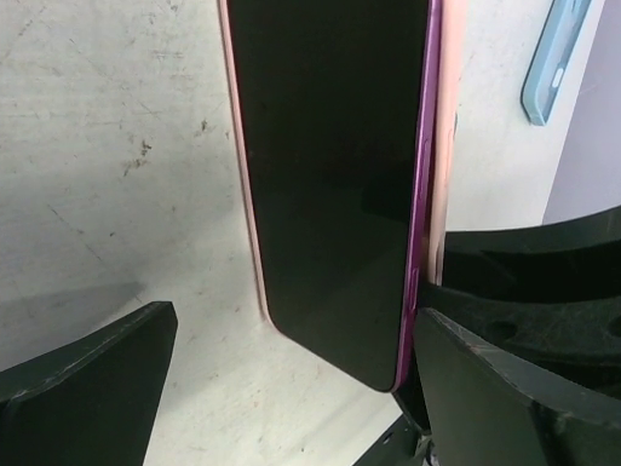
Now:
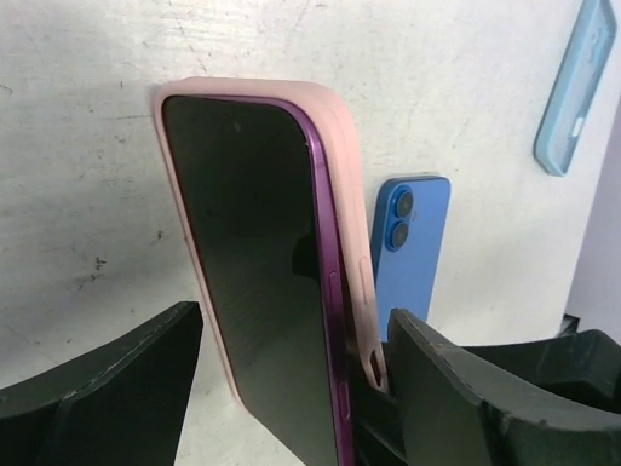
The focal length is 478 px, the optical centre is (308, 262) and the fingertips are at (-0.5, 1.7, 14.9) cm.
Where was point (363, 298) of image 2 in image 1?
[444, 180]
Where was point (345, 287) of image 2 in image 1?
[432, 162]
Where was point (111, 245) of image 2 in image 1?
[158, 128]
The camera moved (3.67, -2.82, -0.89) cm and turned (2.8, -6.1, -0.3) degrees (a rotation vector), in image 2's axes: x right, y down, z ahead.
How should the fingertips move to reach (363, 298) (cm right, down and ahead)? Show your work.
In image 1: (444, 180)
Lens distortion: small
With the camera's turn undone = (444, 180) rotated by (-2.8, 6.1, 0.3) degrees = (500, 202)
Shift in x = 500 - 363 = 137 px
Pixels from centre = 500 - 308 = 192 px
Depth = (focal length × move right - pixels from centre × move ahead) / shift = (478 × 3.67 - 192 × (-0.89)) / 137 = (1754.26 - (-170.88)) / 137 = 1925.14 / 137 = 14.1 cm
Right of the camera = (x - centre x) × depth / focal length = (363 - 308) × 14.1 / 478 = 1.6 cm
Down from the camera = (y - centre y) × depth / focal length = (298 - 262) × 14.1 / 478 = 1.1 cm
From the fingertips = (right, down, depth) - fingertips = (1.6, 1.1, 14.1) - (-0.5, 1.7, 14.9) = (2.1, -0.6, -0.8) cm
Between the fingers? maybe
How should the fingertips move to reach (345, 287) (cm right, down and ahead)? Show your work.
In image 1: (432, 162)
Lens distortion: small
With the camera's turn undone = (432, 162) rotated by (-2.8, 6.1, 0.3) degrees = (487, 184)
Shift in x = 487 - 345 = 142 px
Pixels from centre = 487 - 308 = 179 px
Depth = (focal length × move right - pixels from centre × move ahead) / shift = (478 × 3.67 - 179 × (-0.89)) / 142 = (1754.26 - (-159.31)) / 142 = 1913.57 / 142 = 13.5 cm
Right of the camera = (x - centre x) × depth / focal length = (345 - 308) × 13.5 / 478 = 1.0 cm
Down from the camera = (y - centre y) × depth / focal length = (287 - 262) × 13.5 / 478 = 0.7 cm
From the fingertips = (right, down, depth) - fingertips = (1.0, 0.7, 13.5) - (-0.5, 1.7, 14.9) = (1.5, -1.0, -1.4) cm
Between the fingers? maybe
